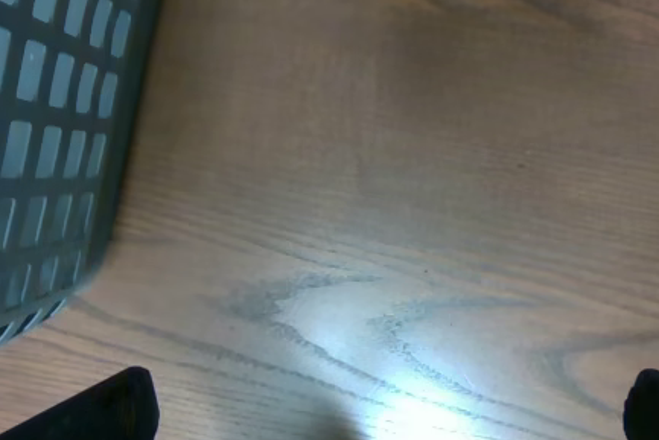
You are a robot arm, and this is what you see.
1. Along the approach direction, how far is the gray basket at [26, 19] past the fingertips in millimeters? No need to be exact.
156
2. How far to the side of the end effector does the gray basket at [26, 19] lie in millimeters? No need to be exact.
154 to the left
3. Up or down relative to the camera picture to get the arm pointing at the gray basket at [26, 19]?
up
